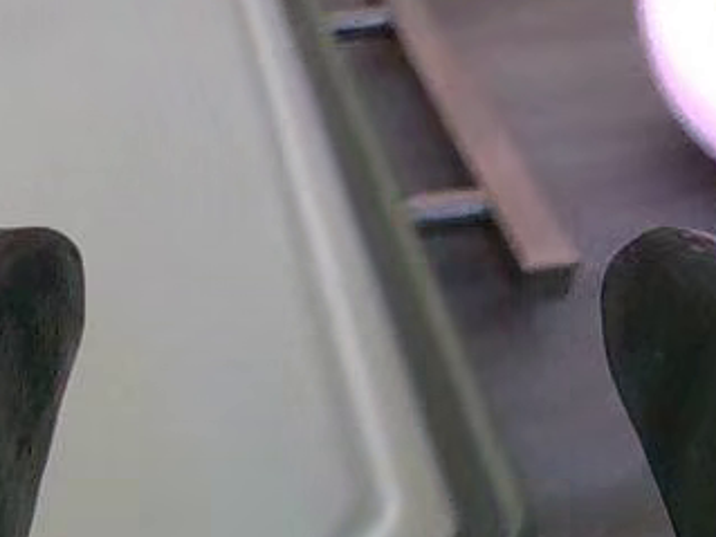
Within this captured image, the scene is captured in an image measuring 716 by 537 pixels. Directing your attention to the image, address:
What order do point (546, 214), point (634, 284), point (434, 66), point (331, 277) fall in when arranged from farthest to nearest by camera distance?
1. point (434, 66)
2. point (546, 214)
3. point (331, 277)
4. point (634, 284)

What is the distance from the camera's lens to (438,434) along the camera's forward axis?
0.147m

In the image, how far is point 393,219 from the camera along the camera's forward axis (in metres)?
0.186

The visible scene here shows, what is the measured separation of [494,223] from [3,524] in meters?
0.141

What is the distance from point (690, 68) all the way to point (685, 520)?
0.146 m

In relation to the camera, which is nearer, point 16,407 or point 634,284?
point 16,407

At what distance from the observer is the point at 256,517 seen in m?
0.132

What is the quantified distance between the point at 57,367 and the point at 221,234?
0.085 metres

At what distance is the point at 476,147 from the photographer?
0.216 meters

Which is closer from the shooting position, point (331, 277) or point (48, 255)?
point (48, 255)

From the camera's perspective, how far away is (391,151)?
0.222 metres

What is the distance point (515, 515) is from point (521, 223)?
7.5 cm

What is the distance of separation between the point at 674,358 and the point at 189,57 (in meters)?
0.164

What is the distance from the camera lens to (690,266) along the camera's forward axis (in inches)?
3.60

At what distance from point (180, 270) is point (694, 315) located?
0.104 metres

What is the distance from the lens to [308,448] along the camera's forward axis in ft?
0.465

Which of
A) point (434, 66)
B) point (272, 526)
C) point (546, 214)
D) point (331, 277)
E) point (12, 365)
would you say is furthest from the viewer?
point (434, 66)

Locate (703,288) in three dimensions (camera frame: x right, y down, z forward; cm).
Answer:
(3.2, 0.2, 8.7)

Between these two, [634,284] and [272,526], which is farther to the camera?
[272,526]

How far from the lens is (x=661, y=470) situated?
90mm

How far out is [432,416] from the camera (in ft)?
0.491

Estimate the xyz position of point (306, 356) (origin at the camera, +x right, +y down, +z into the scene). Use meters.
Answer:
(-0.009, 0.015, 0.156)

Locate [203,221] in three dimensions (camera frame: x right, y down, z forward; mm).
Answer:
(-31, -9, 179)
